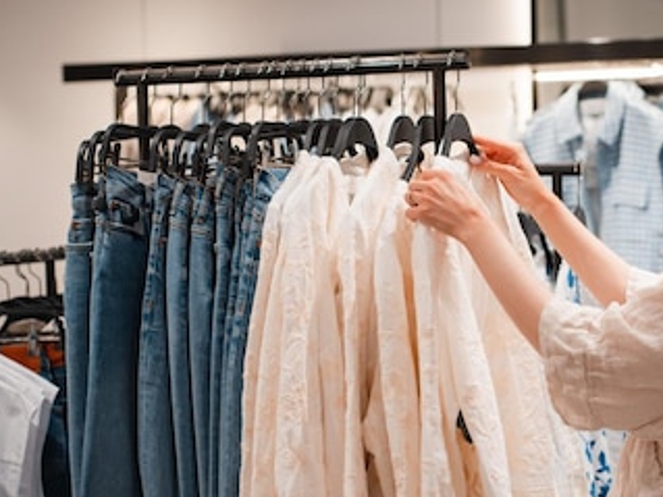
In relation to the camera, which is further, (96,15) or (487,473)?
(96,15)

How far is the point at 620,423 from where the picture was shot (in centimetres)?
205

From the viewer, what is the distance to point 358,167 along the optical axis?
267 cm

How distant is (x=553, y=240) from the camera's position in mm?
2533

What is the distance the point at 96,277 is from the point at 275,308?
43cm

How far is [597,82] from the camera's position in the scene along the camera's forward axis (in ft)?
15.6

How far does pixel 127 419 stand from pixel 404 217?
68 centimetres

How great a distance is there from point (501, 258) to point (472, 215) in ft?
0.33

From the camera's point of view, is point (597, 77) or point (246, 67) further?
point (597, 77)

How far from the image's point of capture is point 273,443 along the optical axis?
2497mm

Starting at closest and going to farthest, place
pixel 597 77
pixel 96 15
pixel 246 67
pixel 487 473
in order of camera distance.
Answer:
pixel 487 473 < pixel 246 67 < pixel 597 77 < pixel 96 15

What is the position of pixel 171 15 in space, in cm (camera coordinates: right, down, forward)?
(-57, -83, 572)

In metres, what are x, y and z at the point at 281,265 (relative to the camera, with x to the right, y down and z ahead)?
(-0.08, 0.03, 2.51)

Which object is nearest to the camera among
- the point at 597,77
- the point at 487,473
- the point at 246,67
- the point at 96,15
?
the point at 487,473

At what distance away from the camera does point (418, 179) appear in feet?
7.73

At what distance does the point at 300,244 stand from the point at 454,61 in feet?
1.47

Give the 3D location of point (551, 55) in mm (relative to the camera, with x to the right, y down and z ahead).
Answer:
(644, -566, 4574)

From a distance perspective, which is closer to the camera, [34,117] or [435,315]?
[435,315]

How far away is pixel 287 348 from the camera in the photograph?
2.48m

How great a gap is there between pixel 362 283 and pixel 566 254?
33 cm

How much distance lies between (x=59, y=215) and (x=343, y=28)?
4.20ft

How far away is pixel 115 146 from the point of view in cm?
290

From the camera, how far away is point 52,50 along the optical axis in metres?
5.89
